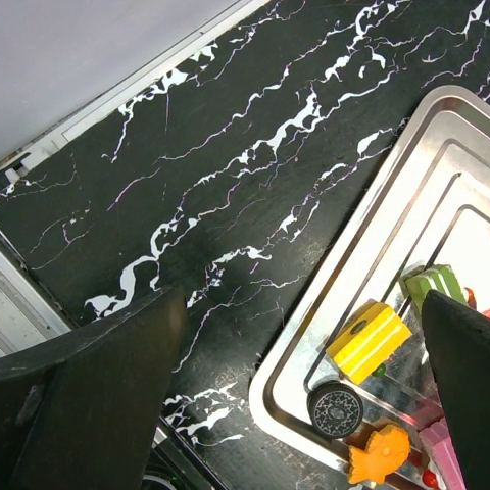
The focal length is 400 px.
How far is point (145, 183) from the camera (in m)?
0.326
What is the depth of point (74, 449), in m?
0.080
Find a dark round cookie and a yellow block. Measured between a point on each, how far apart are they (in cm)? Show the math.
Dark round cookie: at (335, 403), depth: about 33.2 cm
Yellow block: at (366, 342), depth: about 32.3 cm
Offset across the image: about 5.9 cm
Depth offset = 33.2 - 32.3 = 0.9 cm
Total distance = sqrt(offset across the image^2 + depth offset^2) = sqrt(5.9^2 + 0.9^2) = 6.0 cm
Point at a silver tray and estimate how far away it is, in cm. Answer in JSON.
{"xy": [463, 189], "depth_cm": 37.0}
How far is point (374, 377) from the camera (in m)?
0.352
